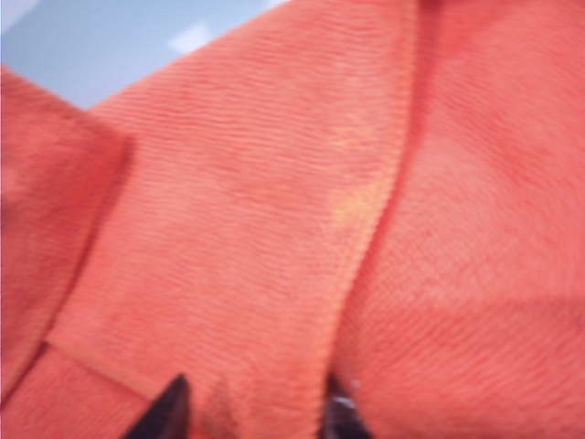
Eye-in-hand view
Which side would I find the cloth @ (342, 189) on relative to my fingers, left or right?
A) left
B) right
=> B)
Still short of the cloth @ (342, 189) after the jaws advance 0.68 inches straight ahead?
A) Yes
B) No
=> A)
